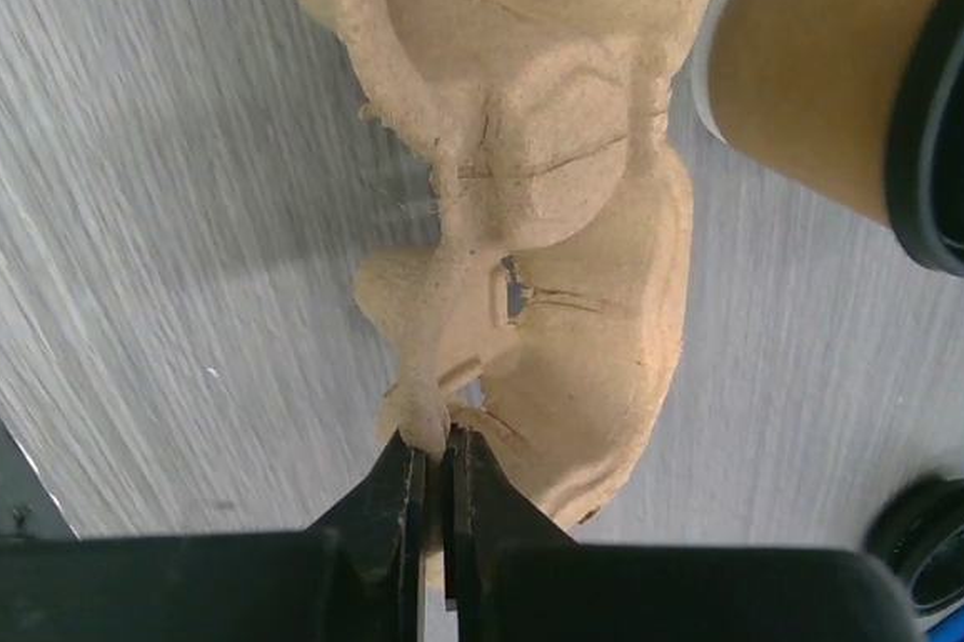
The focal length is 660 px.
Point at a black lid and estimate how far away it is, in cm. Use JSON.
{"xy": [938, 139], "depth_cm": 12.9}
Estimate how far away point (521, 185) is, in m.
0.113
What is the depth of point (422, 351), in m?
0.112
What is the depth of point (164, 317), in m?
0.184
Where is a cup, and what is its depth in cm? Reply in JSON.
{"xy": [841, 74], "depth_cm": 14.8}
